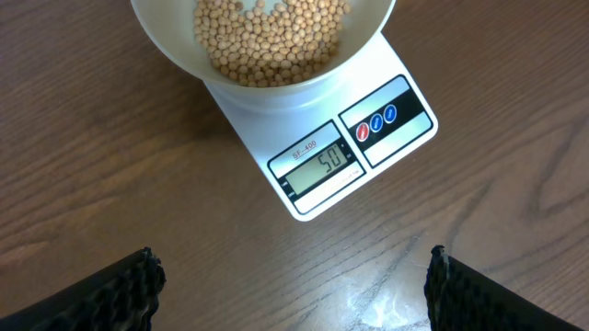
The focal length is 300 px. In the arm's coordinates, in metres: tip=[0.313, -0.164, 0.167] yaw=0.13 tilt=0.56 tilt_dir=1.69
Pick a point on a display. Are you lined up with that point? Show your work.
Display: pixel (329, 160)
Going straight down, the gripper lands at: (293, 224)
Error right in the picture ≈ 0.030 m
Error up in the picture ≈ 0.055 m
Picture right, in the arm's axes = (cos(yaw), sin(yaw)) = (cos(0.13), sin(0.13)) = (0.992, 0.130)
Picture up, in the arm's axes = (-sin(yaw), cos(yaw)) = (-0.130, 0.992)
Move = error right × picture right + error up × picture up = 0.030 × (0.992, 0.130) + 0.055 × (-0.130, 0.992) = (0.023, 0.058) m
New position = tip + move = (0.313, -0.164) + (0.023, 0.058) = (0.336, -0.106) m
Distance to move = √(0.023² + 0.058²) = 0.062 m
Lined up (within 0.02 m)? 0.062 ≥ 0.02, so no
